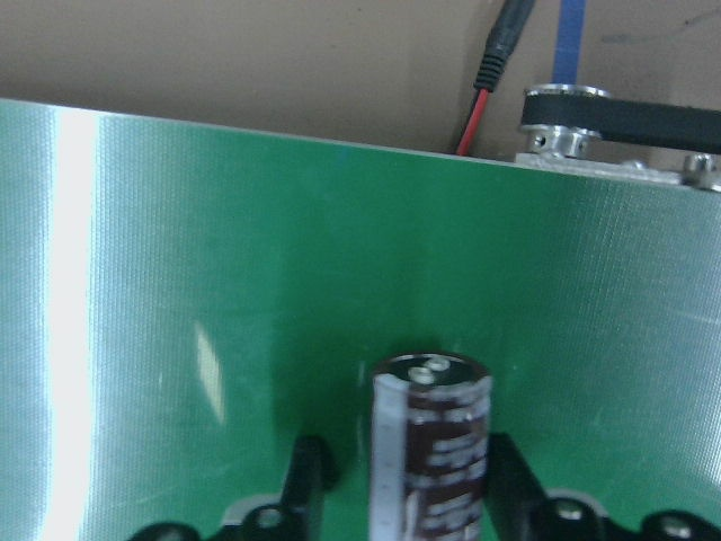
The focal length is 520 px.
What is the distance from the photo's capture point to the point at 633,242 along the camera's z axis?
0.148 metres

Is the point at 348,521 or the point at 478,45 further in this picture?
the point at 478,45

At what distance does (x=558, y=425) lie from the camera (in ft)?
0.521

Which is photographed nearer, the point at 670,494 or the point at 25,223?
the point at 25,223

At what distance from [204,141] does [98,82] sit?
0.285 feet

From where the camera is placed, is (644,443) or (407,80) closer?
(644,443)

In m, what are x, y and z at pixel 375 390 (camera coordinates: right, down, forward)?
(0.002, 0.031, 0.131)

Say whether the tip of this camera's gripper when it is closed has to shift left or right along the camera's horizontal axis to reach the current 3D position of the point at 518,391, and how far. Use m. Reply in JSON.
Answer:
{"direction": "right", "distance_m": 0.035}

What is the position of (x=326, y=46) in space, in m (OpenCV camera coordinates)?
(-0.016, -0.083, 0.196)

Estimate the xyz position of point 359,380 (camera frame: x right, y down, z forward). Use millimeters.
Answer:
(-2, 33, 151)

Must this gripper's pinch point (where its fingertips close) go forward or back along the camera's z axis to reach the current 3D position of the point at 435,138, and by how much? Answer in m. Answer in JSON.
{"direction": "forward", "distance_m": 0.045}

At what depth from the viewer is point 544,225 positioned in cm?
14.7

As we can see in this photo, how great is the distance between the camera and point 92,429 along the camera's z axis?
0.481 feet

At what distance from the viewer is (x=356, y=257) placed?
5.68 inches

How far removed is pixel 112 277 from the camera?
0.140m

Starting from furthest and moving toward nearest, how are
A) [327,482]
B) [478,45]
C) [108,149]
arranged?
1. [478,45]
2. [327,482]
3. [108,149]

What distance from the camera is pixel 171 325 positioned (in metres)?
0.144

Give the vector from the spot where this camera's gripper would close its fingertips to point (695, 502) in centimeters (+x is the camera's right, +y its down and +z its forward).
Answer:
(9.4, 1.5, 0.6)

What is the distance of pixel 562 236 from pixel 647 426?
6.7 centimetres

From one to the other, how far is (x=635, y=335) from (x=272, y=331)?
10.6cm

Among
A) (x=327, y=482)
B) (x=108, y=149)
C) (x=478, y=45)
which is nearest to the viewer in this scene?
(x=108, y=149)

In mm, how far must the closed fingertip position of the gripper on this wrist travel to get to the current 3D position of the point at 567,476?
52

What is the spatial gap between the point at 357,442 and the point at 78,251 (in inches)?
3.70

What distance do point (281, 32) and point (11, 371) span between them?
5.62 inches

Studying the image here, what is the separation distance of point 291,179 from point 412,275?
0.140 feet

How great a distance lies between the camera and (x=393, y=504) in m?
0.133

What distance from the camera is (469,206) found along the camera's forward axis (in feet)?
0.472
